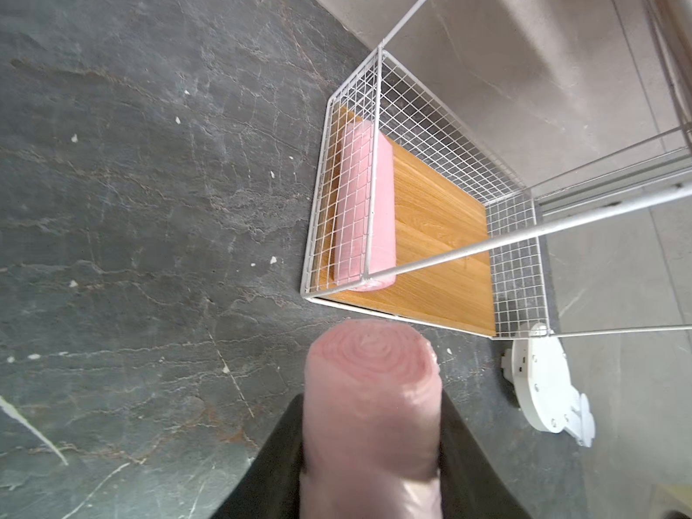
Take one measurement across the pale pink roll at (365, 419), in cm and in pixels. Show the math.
Actual size ≈ 3.5 cm
Edge pixels: (303, 419), (439, 419)
Size in the image = 439 − 303 = 136 px
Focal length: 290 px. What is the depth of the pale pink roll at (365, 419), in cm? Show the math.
Depth = focal length × actual size / size in the image = 290 × 3.5 / 136 = 7.5 cm
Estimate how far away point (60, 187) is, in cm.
16.1
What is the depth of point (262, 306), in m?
0.218
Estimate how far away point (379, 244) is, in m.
0.230
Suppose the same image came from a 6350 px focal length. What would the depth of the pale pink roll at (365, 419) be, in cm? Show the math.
Depth = focal length × actual size / size in the image = 6350 × 3.5 / 136 = 163.4 cm
